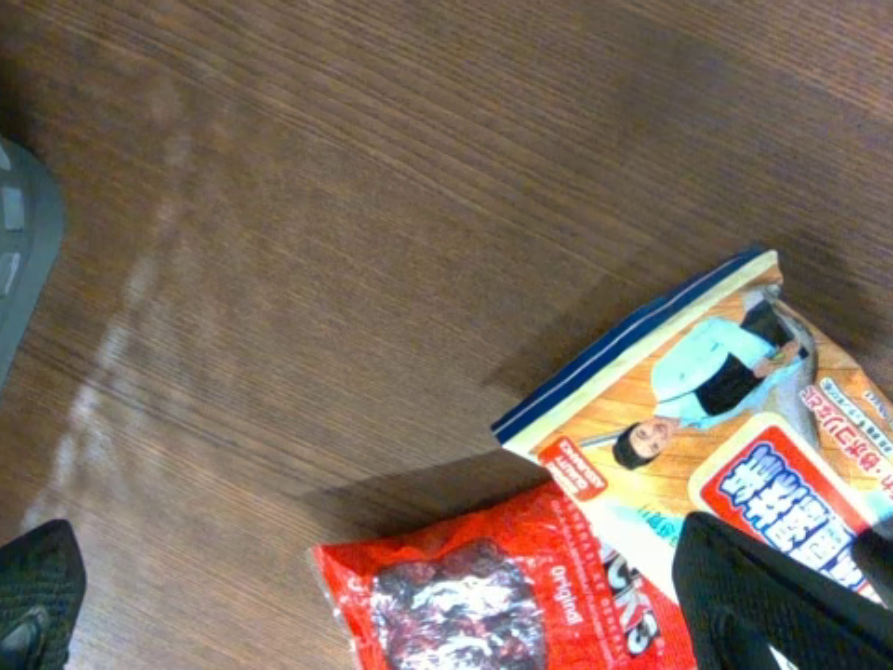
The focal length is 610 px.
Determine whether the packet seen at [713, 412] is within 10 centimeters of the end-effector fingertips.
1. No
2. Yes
1. No
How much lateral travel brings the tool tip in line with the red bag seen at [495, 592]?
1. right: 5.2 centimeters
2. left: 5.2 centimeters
1. right: 5.2 centimeters
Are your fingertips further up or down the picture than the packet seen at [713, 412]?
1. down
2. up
1. down
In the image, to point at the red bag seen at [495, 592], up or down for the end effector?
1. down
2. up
1. down
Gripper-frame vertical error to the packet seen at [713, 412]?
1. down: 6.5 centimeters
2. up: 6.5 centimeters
1. down: 6.5 centimeters
